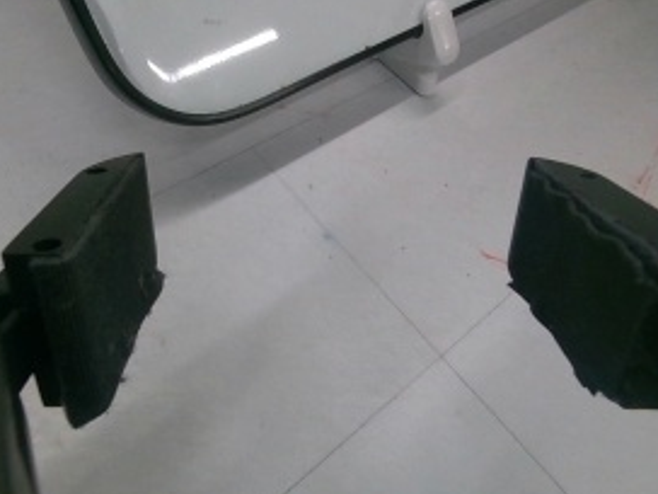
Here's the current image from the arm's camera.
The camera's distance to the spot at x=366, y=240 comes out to 17cm.
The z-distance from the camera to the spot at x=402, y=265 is 17cm.
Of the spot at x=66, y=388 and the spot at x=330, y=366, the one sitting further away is the spot at x=330, y=366.
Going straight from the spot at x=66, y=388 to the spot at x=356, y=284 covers 10cm.
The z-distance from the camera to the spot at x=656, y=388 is 8cm.
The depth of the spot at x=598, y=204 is 9cm.
